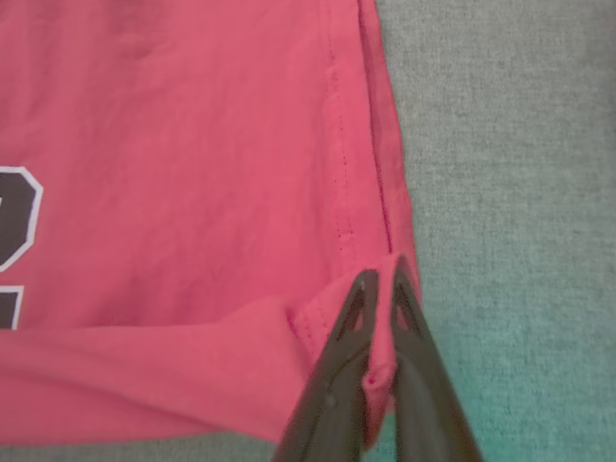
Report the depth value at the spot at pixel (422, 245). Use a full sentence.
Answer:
Relative to the camera, the spot at pixel (422, 245) sits at a depth of 12.7 cm.
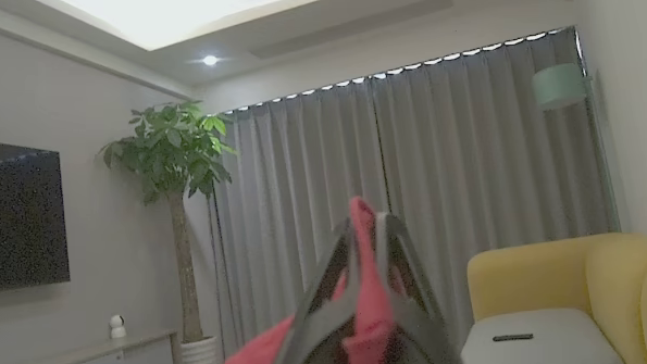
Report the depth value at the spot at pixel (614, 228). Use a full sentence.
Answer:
Relative to the camera, the spot at pixel (614, 228) sits at a depth of 339.6 cm.
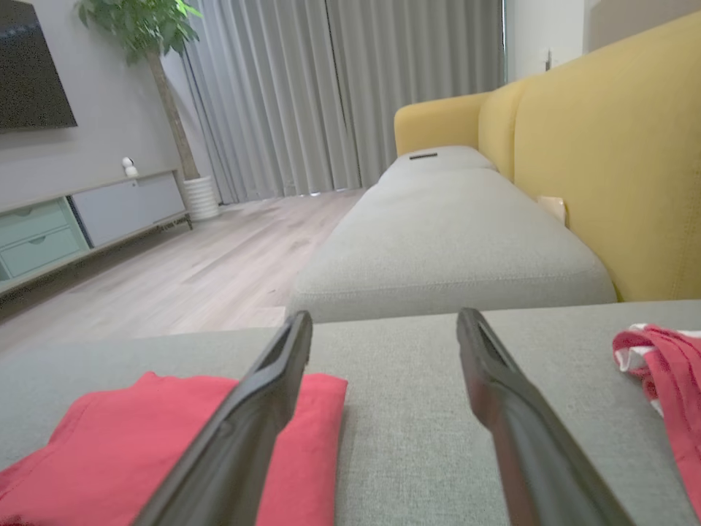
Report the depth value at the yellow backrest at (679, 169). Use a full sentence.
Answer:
Relative to the camera, the yellow backrest at (679, 169) sits at a depth of 41.6 cm.
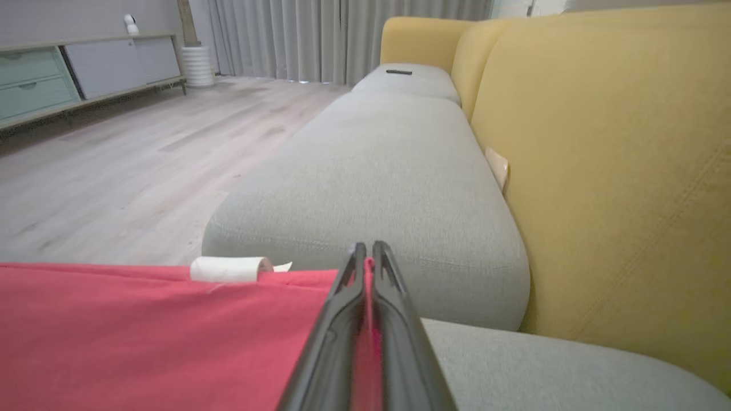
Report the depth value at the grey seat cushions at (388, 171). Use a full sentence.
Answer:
Relative to the camera, the grey seat cushions at (388, 171) sits at a depth of 57.0 cm.
